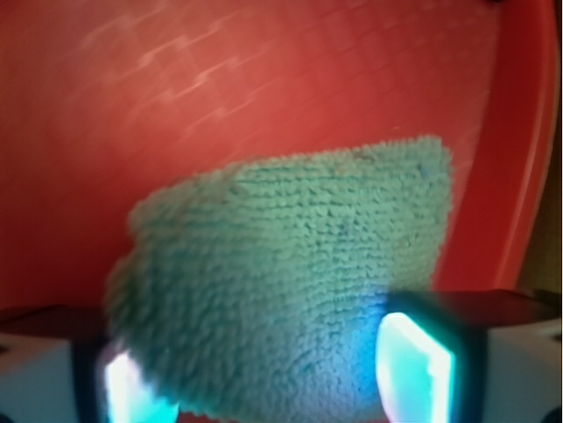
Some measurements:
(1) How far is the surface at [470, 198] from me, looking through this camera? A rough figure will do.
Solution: 10 centimeters.
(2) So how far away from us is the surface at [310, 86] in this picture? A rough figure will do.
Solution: 8 centimeters.
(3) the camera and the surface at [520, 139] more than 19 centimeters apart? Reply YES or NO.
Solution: NO.
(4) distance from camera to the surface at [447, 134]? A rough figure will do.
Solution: 10 centimeters.
